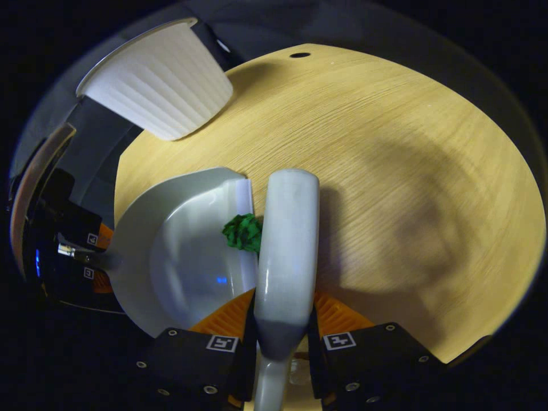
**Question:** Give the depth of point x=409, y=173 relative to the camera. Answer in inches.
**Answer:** 5.4in.

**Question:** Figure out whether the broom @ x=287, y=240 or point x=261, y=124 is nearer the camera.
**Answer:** Closer: the broom @ x=287, y=240

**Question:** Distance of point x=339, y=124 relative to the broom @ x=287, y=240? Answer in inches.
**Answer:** roughly 6.1in

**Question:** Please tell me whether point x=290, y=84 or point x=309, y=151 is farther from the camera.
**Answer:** Point x=290, y=84 is more distant.

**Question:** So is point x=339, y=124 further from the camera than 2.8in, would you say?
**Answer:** Yes

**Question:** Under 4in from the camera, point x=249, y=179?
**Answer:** No

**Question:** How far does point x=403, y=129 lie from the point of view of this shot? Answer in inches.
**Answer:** About 5.9in.

